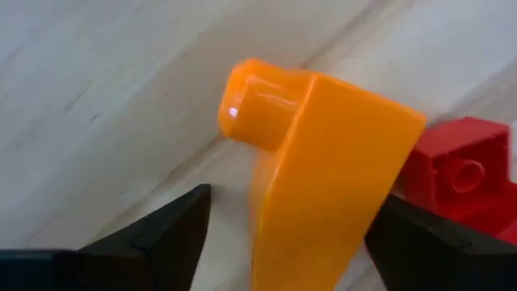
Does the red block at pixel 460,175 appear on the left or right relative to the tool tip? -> right
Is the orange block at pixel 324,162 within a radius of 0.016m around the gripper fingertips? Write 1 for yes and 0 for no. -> 0
